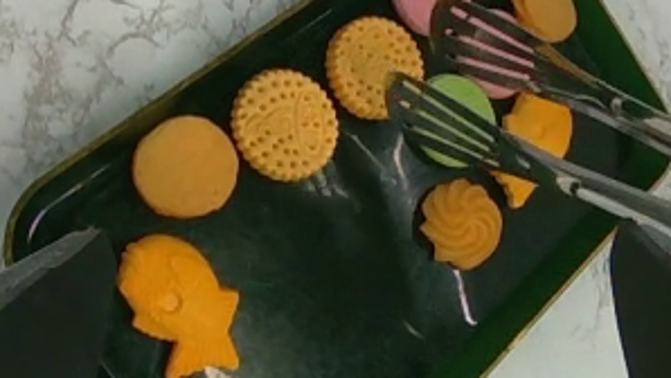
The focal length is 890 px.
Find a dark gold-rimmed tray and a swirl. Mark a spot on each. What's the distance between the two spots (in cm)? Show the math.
Dark gold-rimmed tray: at (361, 336), depth ≈ 38.8 cm
Swirl: at (460, 214), depth ≈ 40.8 cm
Gap in the image plane ≈ 6.9 cm
Depth gap = 40.8 - 38.8 = 2.0 cm
Straight-line distance = √(gap in the image plane² + depth gap²) = √(6.9² + 2.0²) = 7.2 cm
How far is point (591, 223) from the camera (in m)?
0.453
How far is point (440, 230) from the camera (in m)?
0.406
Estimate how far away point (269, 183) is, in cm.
37.9
